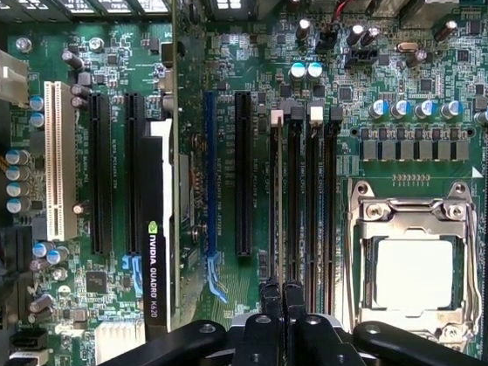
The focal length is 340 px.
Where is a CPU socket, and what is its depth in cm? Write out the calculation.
Location: (411, 272)
Endpoints: (347, 252), (477, 268)
Size in the image = √((477 − 347)² + (268 − 252)²) = 131 px
Real size ≈ 7.5 cm
Distance = focal length × real size / size in the image = 340 × 7.5 / 131 = 19.5 cm
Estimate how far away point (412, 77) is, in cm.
19.5
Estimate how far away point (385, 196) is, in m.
0.20
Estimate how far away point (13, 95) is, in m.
0.18
